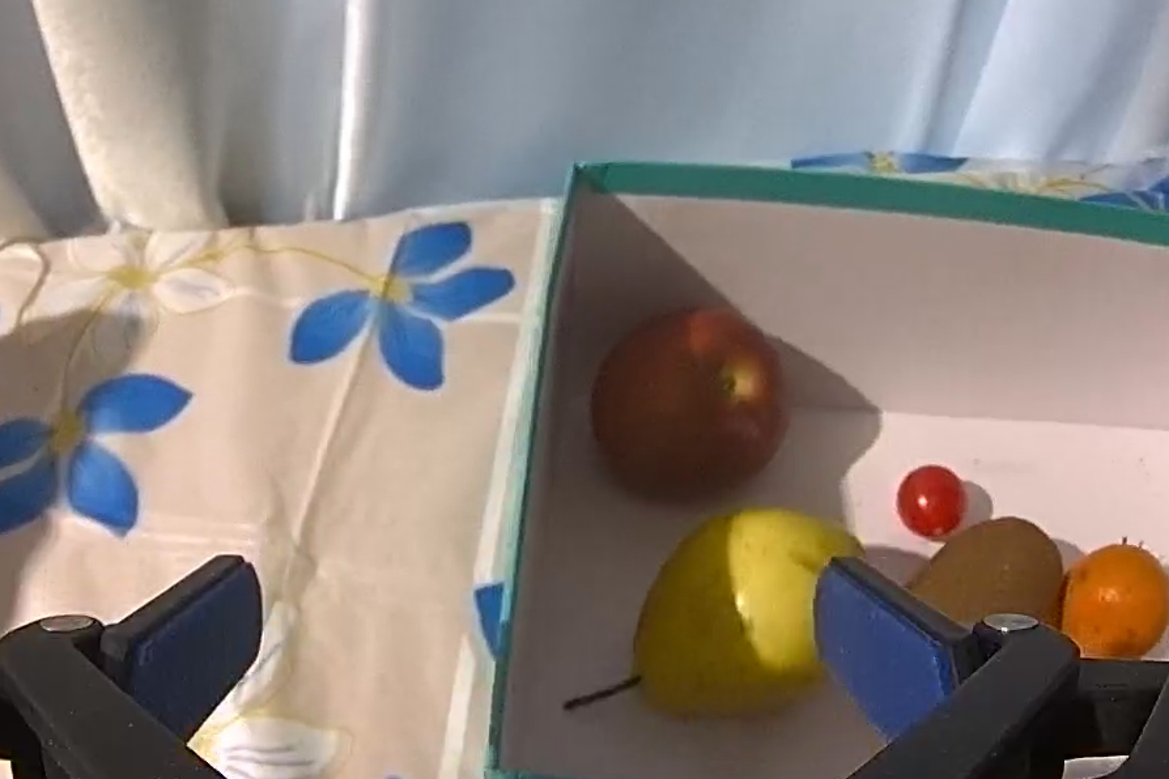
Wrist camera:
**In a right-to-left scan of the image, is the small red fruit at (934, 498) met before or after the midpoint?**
before

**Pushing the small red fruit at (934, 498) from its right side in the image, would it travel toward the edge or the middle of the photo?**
the middle

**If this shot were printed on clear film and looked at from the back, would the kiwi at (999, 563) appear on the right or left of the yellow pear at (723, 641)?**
left

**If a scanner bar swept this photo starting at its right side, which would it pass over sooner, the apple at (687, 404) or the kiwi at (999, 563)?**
the kiwi

